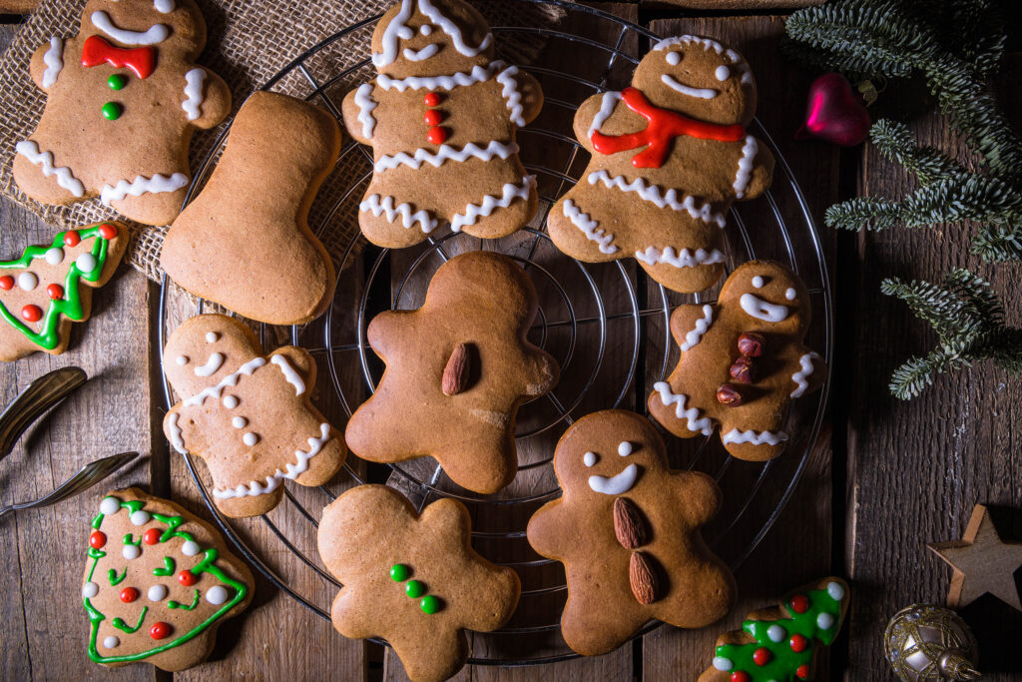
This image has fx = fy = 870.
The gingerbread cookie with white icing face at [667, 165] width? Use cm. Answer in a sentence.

To grasp the gingerbread cookie with white icing face at [667, 165], the gripper must open about 8.7 centimeters.

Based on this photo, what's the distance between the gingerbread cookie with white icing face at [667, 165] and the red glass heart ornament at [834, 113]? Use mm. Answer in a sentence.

The red glass heart ornament at [834, 113] lies at a distance from the gingerbread cookie with white icing face at [667, 165] of about 84 millimeters.

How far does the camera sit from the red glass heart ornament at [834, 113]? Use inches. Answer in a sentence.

Seen from the camera, the red glass heart ornament at [834, 113] lies at a depth of 15.5 inches.

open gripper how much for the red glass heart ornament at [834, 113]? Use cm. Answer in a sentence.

The span of the red glass heart ornament at [834, 113] from edge to edge is 3.4 centimeters.

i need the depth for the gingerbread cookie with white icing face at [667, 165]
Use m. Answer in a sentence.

From the viewpoint of this photo, the gingerbread cookie with white icing face at [667, 165] is 0.381 meters away.

